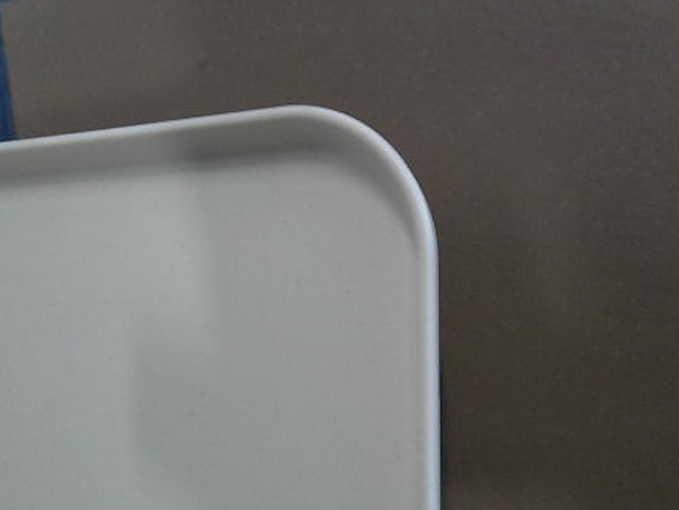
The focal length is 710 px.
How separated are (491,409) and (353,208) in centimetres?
6.6

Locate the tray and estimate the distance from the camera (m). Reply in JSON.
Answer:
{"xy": [151, 390], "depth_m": 0.203}

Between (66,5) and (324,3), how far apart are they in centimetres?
9.2

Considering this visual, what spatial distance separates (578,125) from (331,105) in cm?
6.9

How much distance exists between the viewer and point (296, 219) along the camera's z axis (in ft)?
0.639

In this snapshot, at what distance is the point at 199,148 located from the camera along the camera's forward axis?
0.670 feet

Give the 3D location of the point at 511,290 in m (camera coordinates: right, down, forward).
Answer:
(0.046, 0.010, 0.190)

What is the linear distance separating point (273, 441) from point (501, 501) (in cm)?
6.4

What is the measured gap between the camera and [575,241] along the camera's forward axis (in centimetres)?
18.4

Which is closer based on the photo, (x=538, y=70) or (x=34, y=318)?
(x=538, y=70)

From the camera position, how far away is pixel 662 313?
17.7cm

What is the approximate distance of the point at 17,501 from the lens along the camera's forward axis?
0.215 metres

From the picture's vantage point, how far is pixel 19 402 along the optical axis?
21.7 centimetres

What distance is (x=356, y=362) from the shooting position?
186 millimetres

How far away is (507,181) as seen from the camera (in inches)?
7.48

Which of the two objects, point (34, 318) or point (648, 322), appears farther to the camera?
point (34, 318)

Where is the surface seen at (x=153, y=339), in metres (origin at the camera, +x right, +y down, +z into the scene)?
(-0.053, 0.024, 0.204)
